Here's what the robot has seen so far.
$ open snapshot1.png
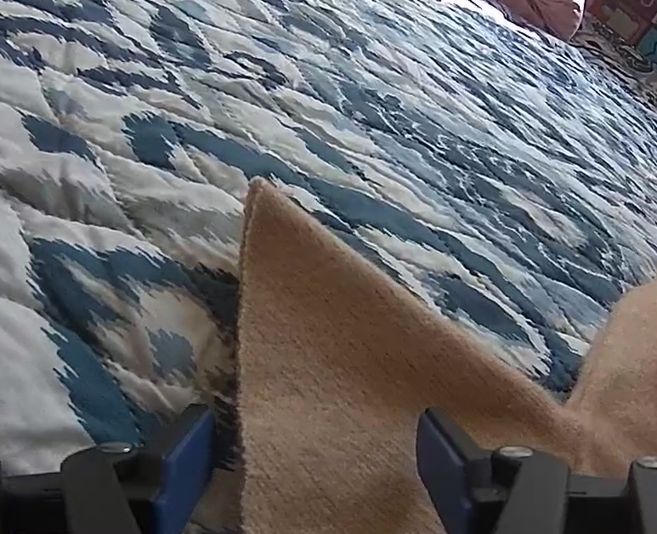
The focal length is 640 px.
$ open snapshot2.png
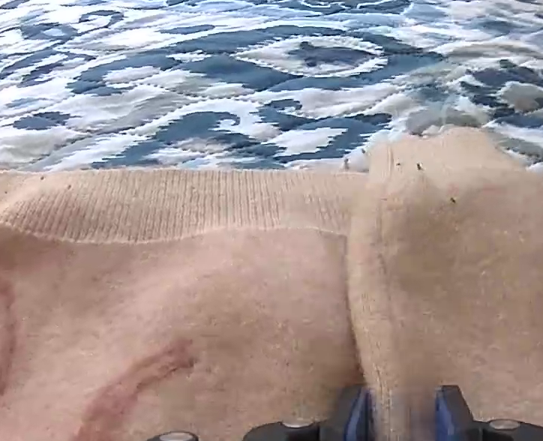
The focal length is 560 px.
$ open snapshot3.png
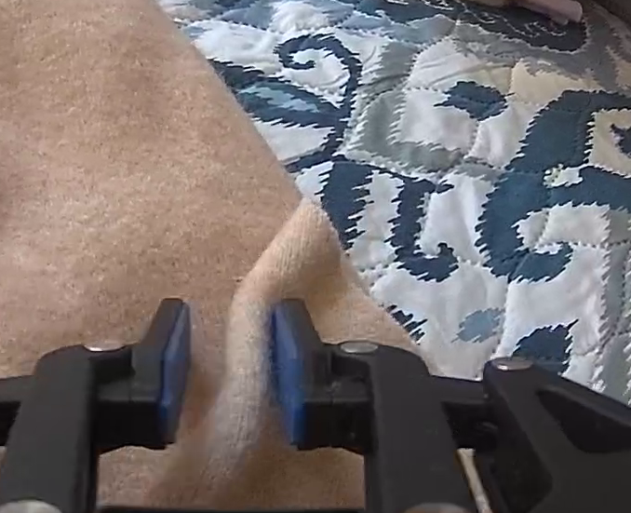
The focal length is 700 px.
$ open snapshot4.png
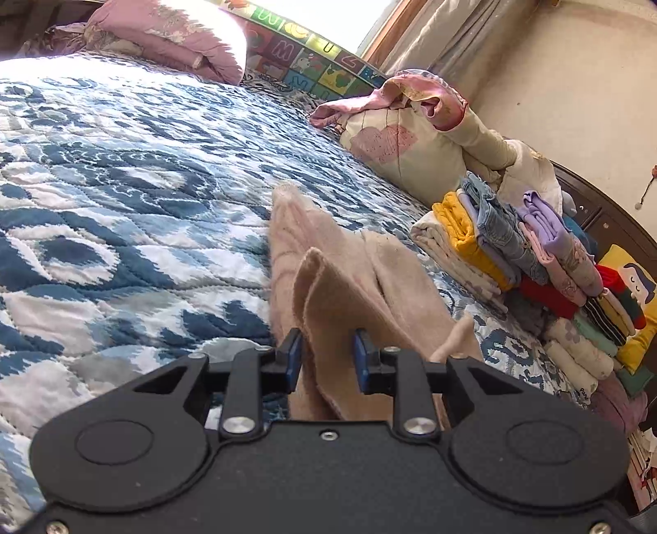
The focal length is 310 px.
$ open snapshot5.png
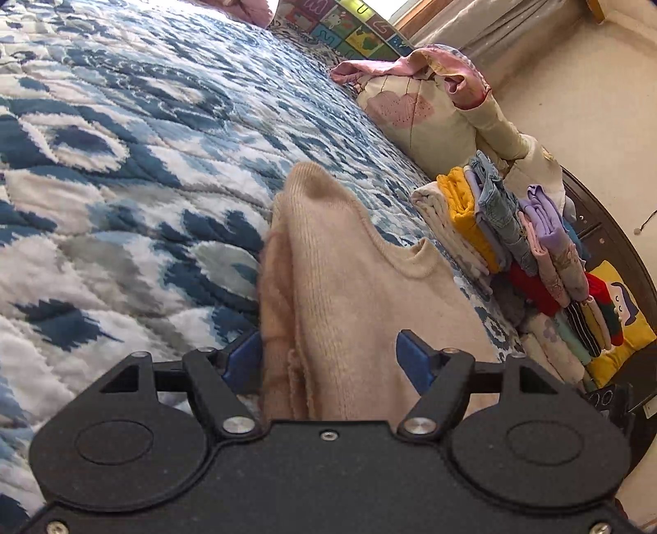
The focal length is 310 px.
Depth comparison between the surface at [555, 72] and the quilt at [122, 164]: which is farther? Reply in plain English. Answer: Between the surface at [555, 72] and the quilt at [122, 164], the object deeper in the scene is the surface at [555, 72].
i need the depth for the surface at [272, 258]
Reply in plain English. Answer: Relative to the camera, the surface at [272, 258] sits at a depth of 17.8 centimeters.
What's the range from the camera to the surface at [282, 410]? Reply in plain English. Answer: The distance between the camera and the surface at [282, 410] comes out to 12.7 centimeters.
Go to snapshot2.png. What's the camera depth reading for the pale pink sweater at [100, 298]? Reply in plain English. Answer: In camera coordinates, the pale pink sweater at [100, 298] has a depth of 18.5 centimeters.
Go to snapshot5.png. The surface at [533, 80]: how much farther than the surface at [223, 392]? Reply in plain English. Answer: The front-to-back separation from the surface at [223, 392] back to the surface at [533, 80] is 135.4 centimeters.
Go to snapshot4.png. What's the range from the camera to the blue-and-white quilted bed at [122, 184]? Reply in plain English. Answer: Measured from the camera, the blue-and-white quilted bed at [122, 184] is 23.1 centimeters away.
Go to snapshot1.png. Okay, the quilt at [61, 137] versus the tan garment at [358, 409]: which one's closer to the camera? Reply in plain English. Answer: Comparing how far the quilt at [61, 137] and the tan garment at [358, 409] are from the camera, the nearer is the tan garment.
